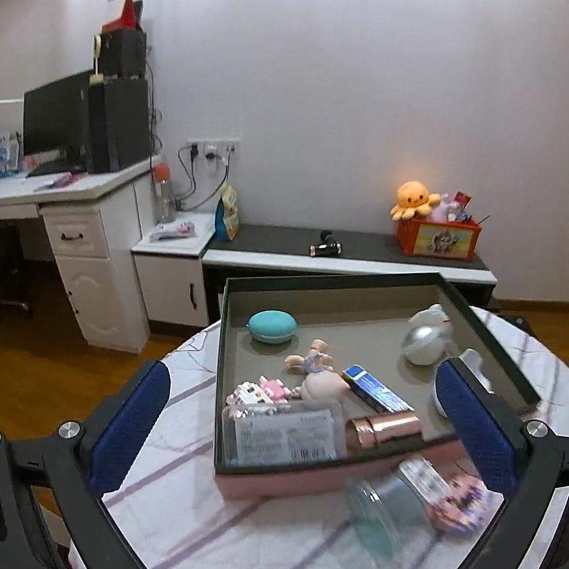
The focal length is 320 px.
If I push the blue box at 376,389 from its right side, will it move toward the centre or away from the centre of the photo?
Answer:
Toward the centre.
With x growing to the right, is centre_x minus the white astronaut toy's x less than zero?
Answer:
Yes.
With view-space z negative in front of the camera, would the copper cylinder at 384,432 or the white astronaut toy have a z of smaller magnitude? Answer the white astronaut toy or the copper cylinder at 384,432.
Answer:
The copper cylinder.
